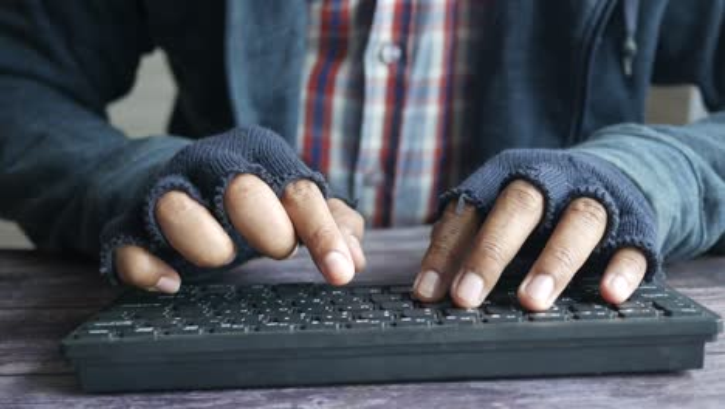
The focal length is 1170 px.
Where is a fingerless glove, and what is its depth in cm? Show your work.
Position in the image: (206, 189)
Edges: (101, 254), (287, 143)
Apparent span = √((287 - 101)² + (254 - 143)²) = 217 px
Real span ≈ 10.4 cm
Distance = focal length × real span / apparent span = 1170 × 10.4 / 217 = 56.1 cm
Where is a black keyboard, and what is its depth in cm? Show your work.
Position in the image: (374, 335)
Edges: (62, 344), (718, 330)
Apparent span = √((718 - 62)² + (344 - 330)²) = 656 px
Real span ≈ 27.0 cm
Distance = focal length × real span / apparent span = 1170 × 27.0 / 656 = 48.2 cm
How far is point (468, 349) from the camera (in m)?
0.481
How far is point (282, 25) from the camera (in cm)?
79.7
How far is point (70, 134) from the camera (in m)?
0.749
